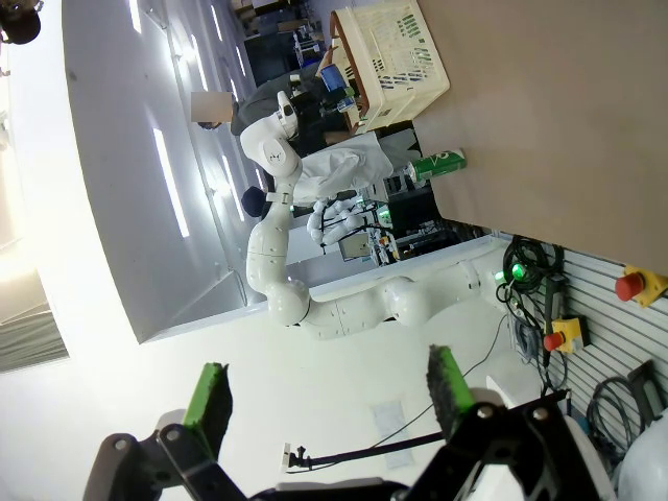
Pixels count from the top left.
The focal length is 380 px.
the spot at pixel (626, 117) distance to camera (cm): 31
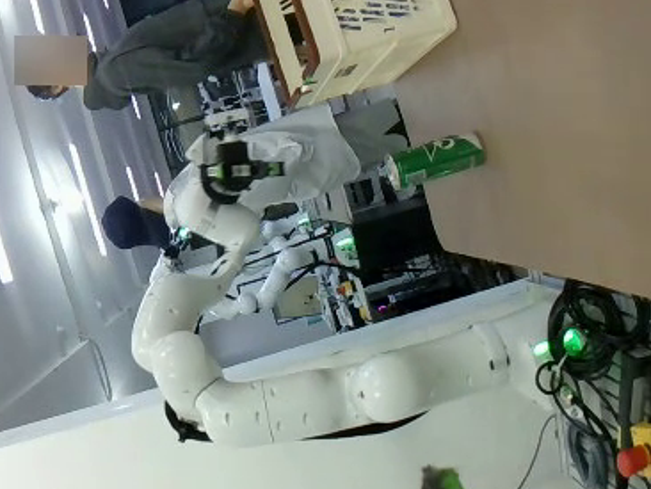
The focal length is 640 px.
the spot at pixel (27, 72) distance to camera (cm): 218
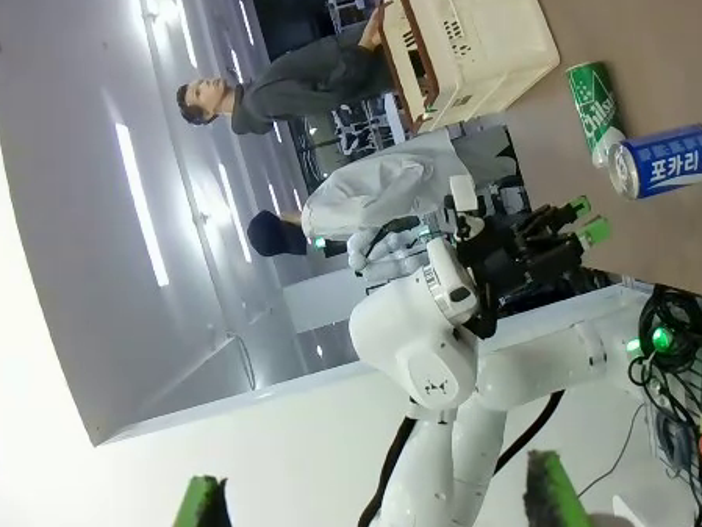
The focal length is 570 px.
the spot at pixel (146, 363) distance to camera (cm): 302
